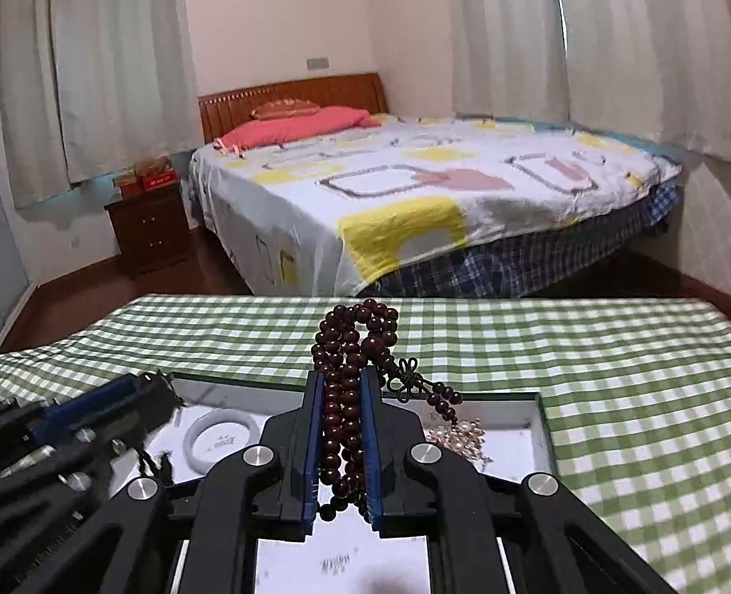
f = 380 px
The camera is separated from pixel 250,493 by 0.063 m.
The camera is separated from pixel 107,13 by 1.403 m.
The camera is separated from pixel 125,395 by 0.135 m.
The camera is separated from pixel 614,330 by 0.382 m.
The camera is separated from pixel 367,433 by 0.084 m.
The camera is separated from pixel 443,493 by 0.062 m.
